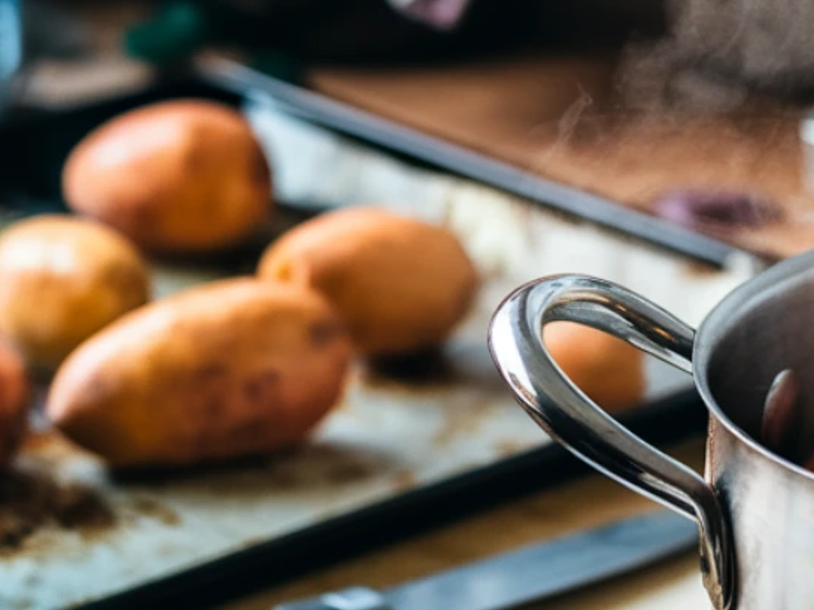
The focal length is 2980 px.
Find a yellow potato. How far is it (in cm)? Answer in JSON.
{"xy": [204, 376], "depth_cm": 106.9}
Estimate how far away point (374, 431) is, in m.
1.13
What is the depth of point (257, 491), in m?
1.08
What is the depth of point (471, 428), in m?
1.13
